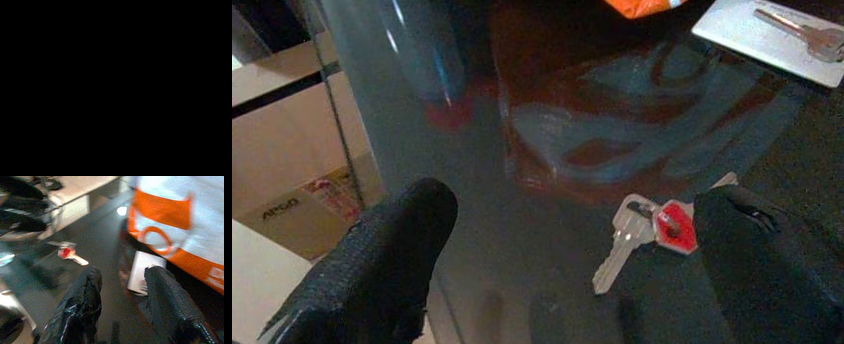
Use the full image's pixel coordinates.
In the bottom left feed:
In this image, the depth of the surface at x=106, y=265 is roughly 24.7 centimeters.
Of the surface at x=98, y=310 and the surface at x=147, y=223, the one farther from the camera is the surface at x=147, y=223.
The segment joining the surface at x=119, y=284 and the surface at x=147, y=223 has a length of 11.2 centimeters.
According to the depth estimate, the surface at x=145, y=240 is 25.6 centimeters from the camera.
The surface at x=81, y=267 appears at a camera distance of 23.9 centimeters.
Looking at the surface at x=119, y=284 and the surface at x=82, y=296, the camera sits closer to the surface at x=82, y=296.
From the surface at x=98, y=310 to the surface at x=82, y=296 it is 1.3 centimeters.
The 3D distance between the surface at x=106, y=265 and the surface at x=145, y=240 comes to 8.5 centimeters.
